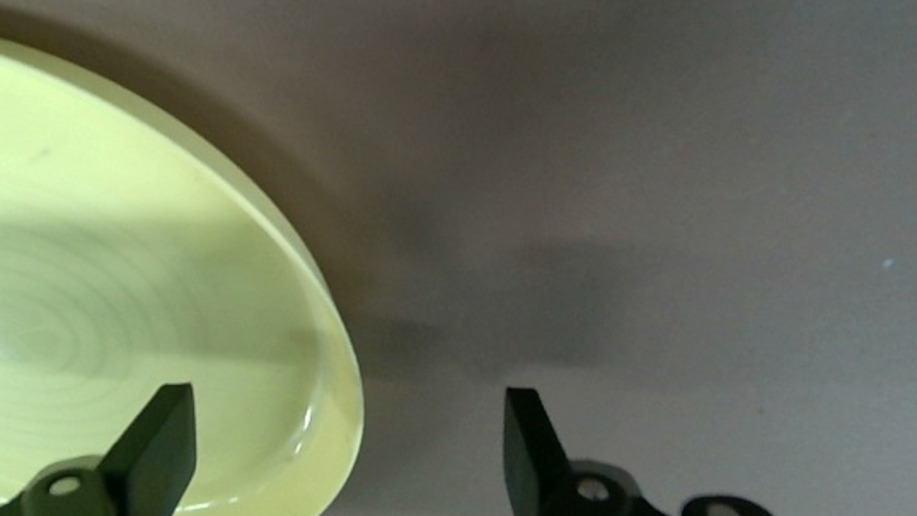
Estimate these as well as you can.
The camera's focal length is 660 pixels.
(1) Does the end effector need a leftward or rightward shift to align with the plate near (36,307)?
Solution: left
